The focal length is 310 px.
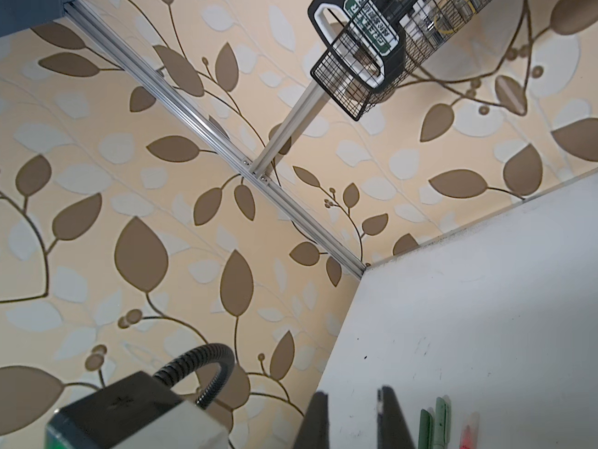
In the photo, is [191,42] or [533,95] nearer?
[533,95]

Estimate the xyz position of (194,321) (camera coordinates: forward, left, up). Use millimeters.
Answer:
(721, 220, -200)

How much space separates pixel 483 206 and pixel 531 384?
0.370m

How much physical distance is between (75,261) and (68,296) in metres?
0.062

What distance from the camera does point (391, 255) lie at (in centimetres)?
85.5

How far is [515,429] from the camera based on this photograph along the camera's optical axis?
0.307m

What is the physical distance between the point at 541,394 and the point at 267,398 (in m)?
0.580

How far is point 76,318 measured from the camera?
636mm

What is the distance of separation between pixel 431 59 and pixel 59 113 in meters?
0.756

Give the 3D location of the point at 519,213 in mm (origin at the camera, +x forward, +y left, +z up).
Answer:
(510, -406, 18)

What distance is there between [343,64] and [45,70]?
697 millimetres

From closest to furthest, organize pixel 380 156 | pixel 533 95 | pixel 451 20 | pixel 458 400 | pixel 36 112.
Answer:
pixel 451 20, pixel 458 400, pixel 533 95, pixel 380 156, pixel 36 112

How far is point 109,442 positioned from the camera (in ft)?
0.313

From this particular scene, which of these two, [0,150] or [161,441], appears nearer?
[161,441]

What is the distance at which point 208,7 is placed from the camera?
0.654 meters

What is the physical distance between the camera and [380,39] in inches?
14.32

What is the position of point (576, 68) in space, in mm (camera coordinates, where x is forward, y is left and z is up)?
(388, -398, 210)

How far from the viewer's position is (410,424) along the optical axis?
16.99 inches

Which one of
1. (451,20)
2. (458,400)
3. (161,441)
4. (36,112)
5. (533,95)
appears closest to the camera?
(161,441)

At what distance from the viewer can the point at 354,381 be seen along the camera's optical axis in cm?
61.2

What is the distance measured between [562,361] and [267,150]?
27.27 inches

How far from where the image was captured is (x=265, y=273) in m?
0.834

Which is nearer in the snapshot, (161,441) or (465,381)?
(161,441)
